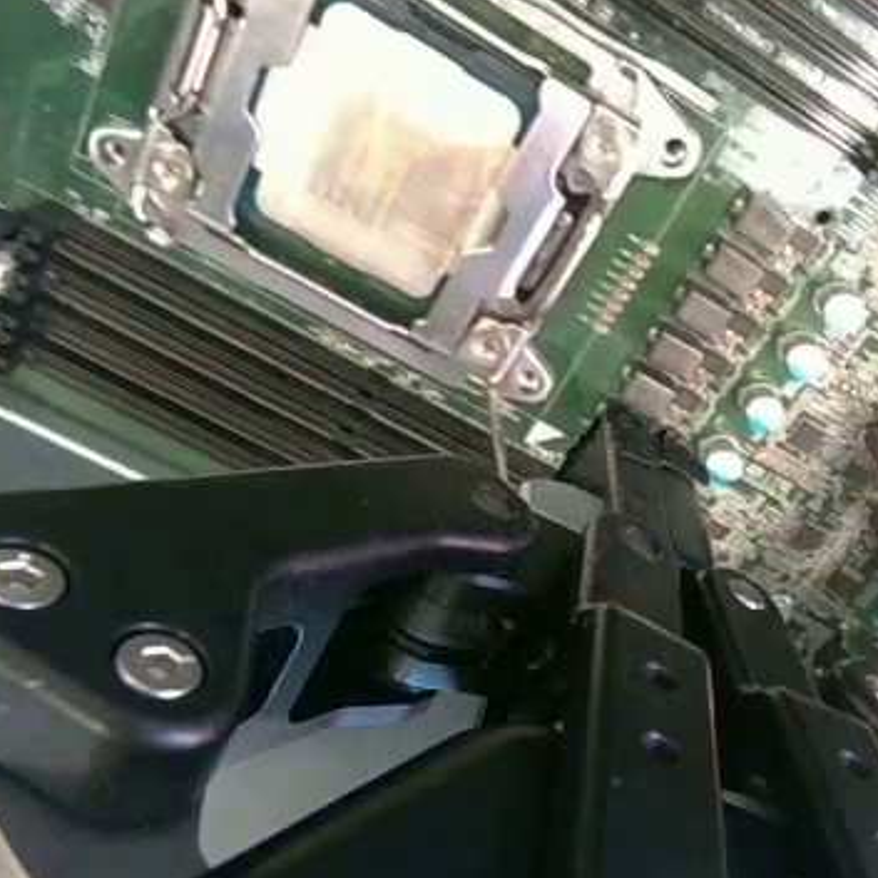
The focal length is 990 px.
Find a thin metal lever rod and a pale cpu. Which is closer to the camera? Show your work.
Thin metal lever rod: at (493, 411), depth: about 21.7 cm
Pale cpu: at (394, 145), depth: about 18.1 cm
Compare the depths: 18.1 < 21.7
Closer to the camera: pale cpu
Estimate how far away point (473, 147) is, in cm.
18.1
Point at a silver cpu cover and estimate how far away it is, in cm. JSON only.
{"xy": [563, 227], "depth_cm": 19.1}
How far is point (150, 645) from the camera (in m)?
0.070
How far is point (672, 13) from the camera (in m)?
0.172
